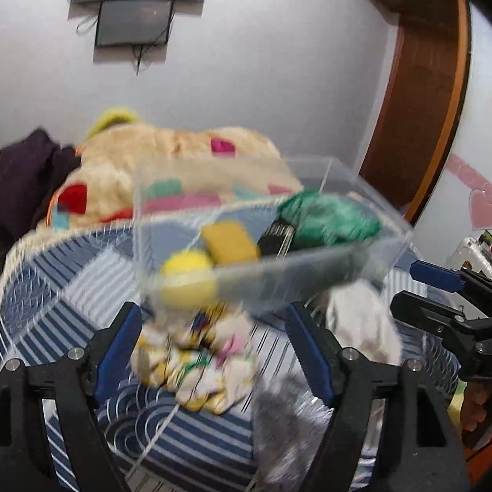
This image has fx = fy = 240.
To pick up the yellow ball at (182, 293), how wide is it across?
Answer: 2.6 cm
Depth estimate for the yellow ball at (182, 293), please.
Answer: Around 14.0 cm.
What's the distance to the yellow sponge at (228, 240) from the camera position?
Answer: About 20.4 cm from the camera.
